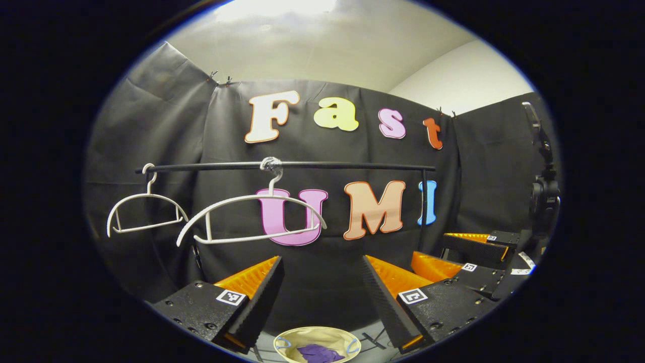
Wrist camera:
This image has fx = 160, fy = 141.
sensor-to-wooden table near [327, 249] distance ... no wooden table in this image
black rail pixel ... [302, 165]
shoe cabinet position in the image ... not found
